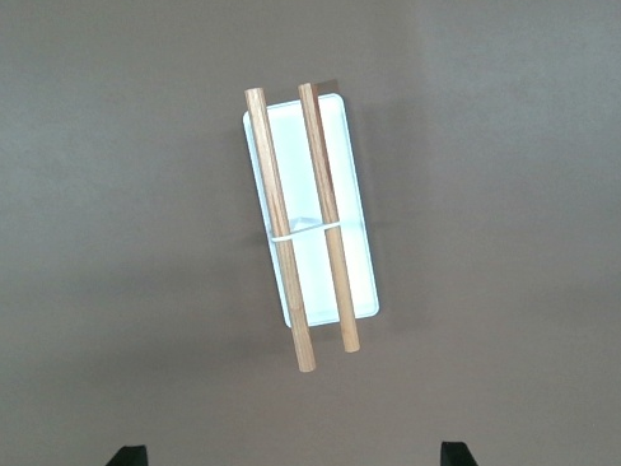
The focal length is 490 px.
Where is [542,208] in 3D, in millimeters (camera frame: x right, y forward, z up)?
(248, 519, 26)

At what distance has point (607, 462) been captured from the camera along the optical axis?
0.548 metres

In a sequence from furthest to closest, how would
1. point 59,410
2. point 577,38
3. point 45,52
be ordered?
point 59,410, point 45,52, point 577,38

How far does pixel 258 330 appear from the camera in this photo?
0.556 m

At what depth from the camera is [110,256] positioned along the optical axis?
21.90 inches

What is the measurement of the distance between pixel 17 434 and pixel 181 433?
20.1 centimetres

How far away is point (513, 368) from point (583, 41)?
1.157ft

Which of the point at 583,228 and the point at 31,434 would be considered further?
the point at 31,434

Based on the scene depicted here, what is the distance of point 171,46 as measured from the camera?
1.726 ft

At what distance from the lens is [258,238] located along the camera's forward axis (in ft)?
1.781

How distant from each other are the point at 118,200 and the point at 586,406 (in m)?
0.576

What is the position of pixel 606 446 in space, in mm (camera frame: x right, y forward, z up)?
(347, 546, -250)

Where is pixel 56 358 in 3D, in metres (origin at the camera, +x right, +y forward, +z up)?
(-0.296, 0.574, -0.147)

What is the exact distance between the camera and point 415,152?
52.1 cm

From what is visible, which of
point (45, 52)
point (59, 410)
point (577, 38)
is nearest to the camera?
point (577, 38)

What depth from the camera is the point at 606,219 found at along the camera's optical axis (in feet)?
1.694

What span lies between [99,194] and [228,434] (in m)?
0.312

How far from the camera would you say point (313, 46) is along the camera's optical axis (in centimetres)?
51.6

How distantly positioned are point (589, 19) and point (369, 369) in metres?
0.430

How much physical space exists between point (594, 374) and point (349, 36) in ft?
1.507

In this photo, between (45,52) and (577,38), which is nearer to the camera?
(577,38)

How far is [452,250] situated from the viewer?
53.1cm

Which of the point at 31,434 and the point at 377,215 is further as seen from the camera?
the point at 31,434
